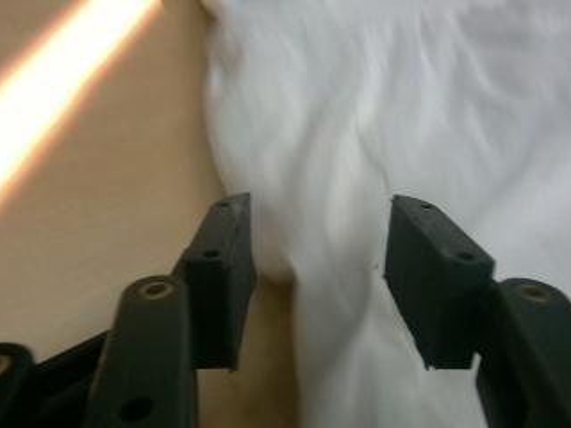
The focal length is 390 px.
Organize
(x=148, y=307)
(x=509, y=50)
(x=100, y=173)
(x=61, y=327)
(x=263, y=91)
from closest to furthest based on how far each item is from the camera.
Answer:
(x=148, y=307), (x=61, y=327), (x=100, y=173), (x=263, y=91), (x=509, y=50)

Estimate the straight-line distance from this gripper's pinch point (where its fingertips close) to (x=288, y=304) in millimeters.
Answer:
56

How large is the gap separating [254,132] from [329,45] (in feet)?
0.262

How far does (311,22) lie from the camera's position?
237 millimetres

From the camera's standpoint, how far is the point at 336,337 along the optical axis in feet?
0.444

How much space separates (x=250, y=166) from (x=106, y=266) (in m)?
0.076

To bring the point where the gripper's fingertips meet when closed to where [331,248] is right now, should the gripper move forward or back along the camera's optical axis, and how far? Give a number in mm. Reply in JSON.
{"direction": "forward", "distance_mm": 51}

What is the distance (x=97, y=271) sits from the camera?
0.149 m

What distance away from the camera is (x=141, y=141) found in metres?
0.184

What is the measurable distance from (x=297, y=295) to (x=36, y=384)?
102 millimetres

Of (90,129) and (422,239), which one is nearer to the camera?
(422,239)

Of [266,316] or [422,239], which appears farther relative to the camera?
[266,316]

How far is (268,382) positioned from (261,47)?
0.585 ft

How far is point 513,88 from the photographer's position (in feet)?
0.759

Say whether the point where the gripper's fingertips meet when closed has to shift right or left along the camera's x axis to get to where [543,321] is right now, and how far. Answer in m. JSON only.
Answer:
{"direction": "right", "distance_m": 0.031}

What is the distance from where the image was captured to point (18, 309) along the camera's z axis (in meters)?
0.138

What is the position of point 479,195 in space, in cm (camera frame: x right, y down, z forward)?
(9.8, -0.9, 19.5)

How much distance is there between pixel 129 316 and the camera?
0.209 ft

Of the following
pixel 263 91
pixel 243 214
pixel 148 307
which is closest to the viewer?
pixel 148 307

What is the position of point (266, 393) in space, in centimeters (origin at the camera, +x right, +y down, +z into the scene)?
(-0.7, 6.3, 13.5)

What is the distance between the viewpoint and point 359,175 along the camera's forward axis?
185mm

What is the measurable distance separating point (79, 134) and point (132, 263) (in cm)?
7.4

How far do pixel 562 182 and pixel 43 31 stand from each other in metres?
0.299

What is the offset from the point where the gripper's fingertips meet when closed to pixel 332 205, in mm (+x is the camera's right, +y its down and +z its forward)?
(11, -6, 62)

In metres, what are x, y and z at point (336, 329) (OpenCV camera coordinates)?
(0.018, 0.041, 0.138)

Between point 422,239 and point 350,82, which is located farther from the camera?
point 350,82

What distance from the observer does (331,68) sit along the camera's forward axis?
22.1 cm
